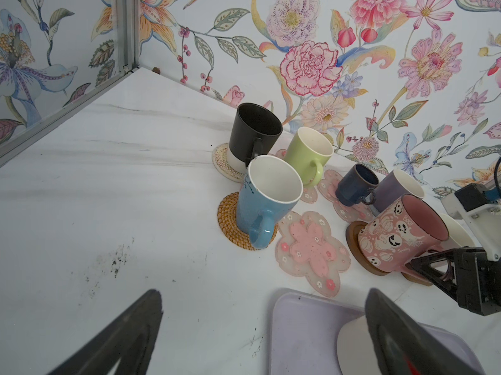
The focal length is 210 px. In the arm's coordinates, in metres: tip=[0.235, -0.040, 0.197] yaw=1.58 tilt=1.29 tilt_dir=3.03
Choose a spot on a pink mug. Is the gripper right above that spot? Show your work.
Pink mug: pixel (398, 234)
Where the gripper would land: (191, 367)
Offset right in the image ~ 0.284 m
Offset up in the image ~ 0.158 m
Image right, in the arm's axes = (cos(yaw), sin(yaw)) = (cos(1.58), sin(1.58)) = (-0.009, 1.000)
Image up, in the arm's axes = (-sin(yaw), cos(yaw)) = (-1.000, -0.009)
Move = offset right * image right + offset up * image up = 0.284 * (-0.009, 1.000) + 0.158 * (-1.000, -0.009) = (-0.161, 0.283) m
Goal = tip + move = (0.235, -0.040) + (-0.161, 0.283) = (0.074, 0.243) m
Length of the move = sqrt((-0.161)**2 + 0.283**2) = 0.326 m
Lined up (within 0.02 m)? 0.326 >= 0.02, so no
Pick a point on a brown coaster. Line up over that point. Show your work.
Brown coaster: pixel (355, 241)
Where the gripper would land: (191, 367)
Offset right in the image ~ 0.278 m
Offset up in the image ~ 0.191 m
Image right, in the arm's axes = (cos(yaw), sin(yaw)) = (cos(1.58), sin(1.58)) = (-0.009, 1.000)
Image up, in the arm's axes = (-sin(yaw), cos(yaw)) = (-1.000, -0.009)
Move = offset right * image right + offset up * image up = 0.278 * (-0.009, 1.000) + 0.191 * (-1.000, -0.009) = (-0.194, 0.276) m
Goal = tip + move = (0.235, -0.040) + (-0.194, 0.276) = (0.041, 0.236) m
Length of the move = sqrt((-0.194)**2 + 0.276**2) = 0.337 m
Lined up before moving (within 0.02 m)? 0.337 >= 0.02, so no
